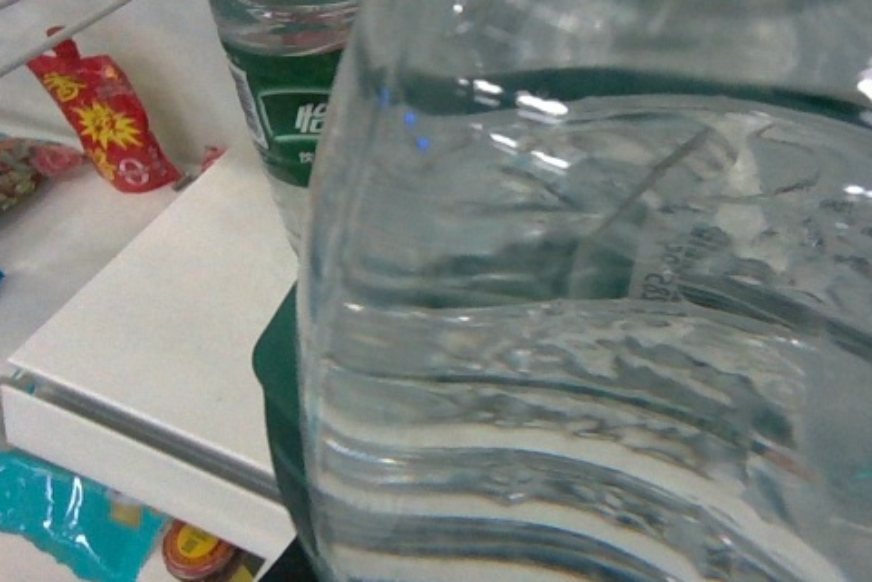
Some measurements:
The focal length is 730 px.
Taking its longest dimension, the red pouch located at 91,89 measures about 16.0 centimeters.
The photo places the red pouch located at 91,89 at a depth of 65.3 centimeters.
